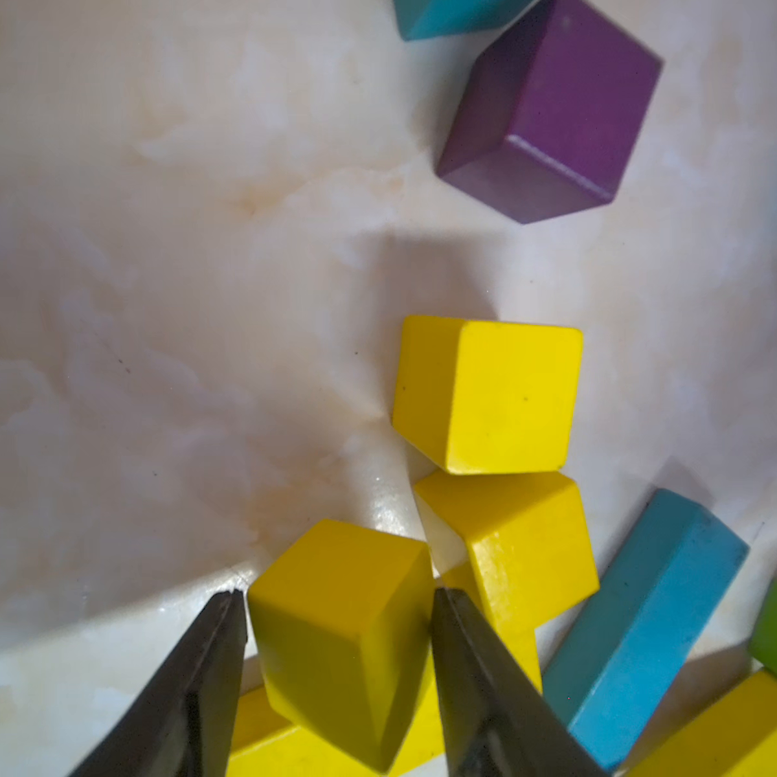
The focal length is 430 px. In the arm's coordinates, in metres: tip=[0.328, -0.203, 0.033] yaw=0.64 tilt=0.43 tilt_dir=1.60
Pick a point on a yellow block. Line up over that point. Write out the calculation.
Yellow block: at (744, 740)
Where the gripper would land: (333, 617)
Offset right in the image ≈ 0.144 m
Offset up in the image ≈ -0.072 m
Image right, in the arm's axes = (cos(yaw), sin(yaw)) = (cos(0.64), sin(0.64)) = (0.802, 0.597)
Image up, in the arm's axes = (-sin(yaw), cos(yaw)) = (-0.597, 0.802)
Move = offset right * image right + offset up * image up = 0.144 * (0.802, 0.597) + (-0.072) * (-0.597, 0.802) = (0.158, 0.028) m
New position = tip + move = (0.328, -0.203) + (0.158, 0.028) = (0.486, -0.175) m
Distance to move = sqrt(0.158^2 + 0.028^2) = 0.160 m
Already lined up (within 0.02 m)? 0.160 >= 0.02, so no
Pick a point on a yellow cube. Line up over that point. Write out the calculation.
Yellow cube: at (485, 376)
Where the gripper would land: (333, 617)
Offset right in the image ≈ 0.031 m
Offset up in the image ≈ 0.050 m
Image right, in the arm's axes = (cos(yaw), sin(yaw)) = (cos(0.64), sin(0.64)) = (0.802, 0.597)
Image up, in the arm's axes = (-sin(yaw), cos(yaw)) = (-0.597, 0.802)
Move = offset right * image right + offset up * image up = 0.031 * (0.802, 0.597) + 0.050 * (-0.597, 0.802) = (-0.005, 0.059) m
New position = tip + move = (0.328, -0.203) + (-0.005, 0.059) = (0.323, -0.144) m
Distance to move = sqrt((-0.005)^2 + 0.059^2) = 0.059 m
Already lined up (within 0.02 m)? 0.059 >= 0.02, so no
